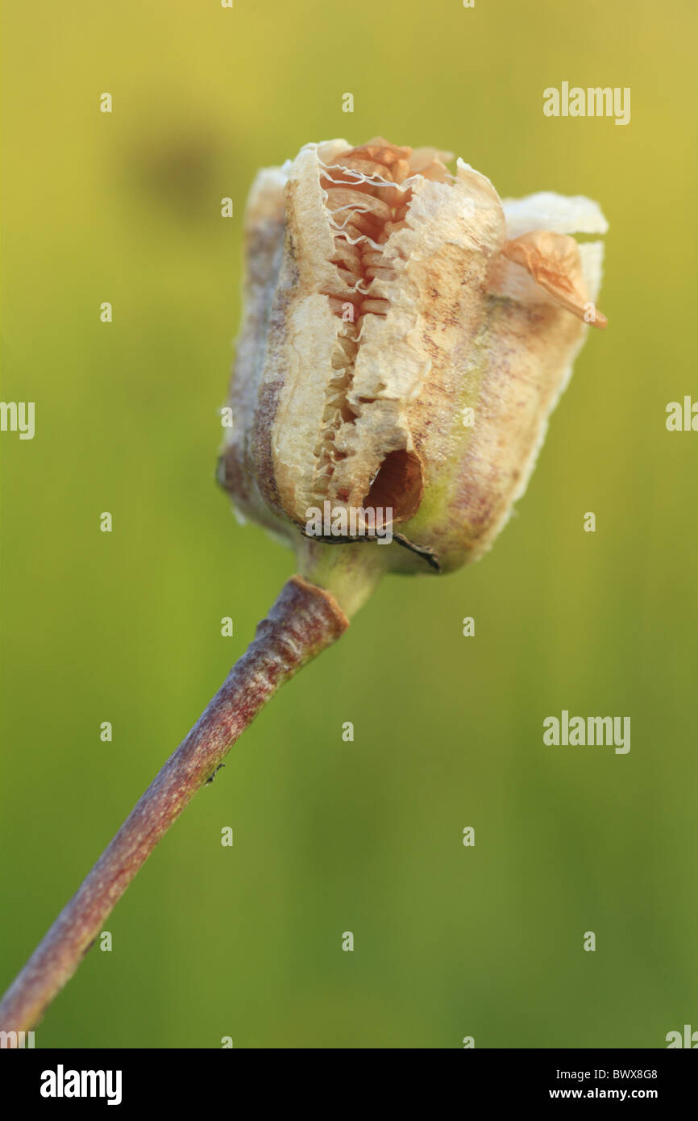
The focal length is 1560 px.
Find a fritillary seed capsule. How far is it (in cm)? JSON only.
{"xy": [401, 352], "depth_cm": 7.2}
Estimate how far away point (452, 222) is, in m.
0.072
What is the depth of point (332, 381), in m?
0.072
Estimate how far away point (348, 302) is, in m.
0.072
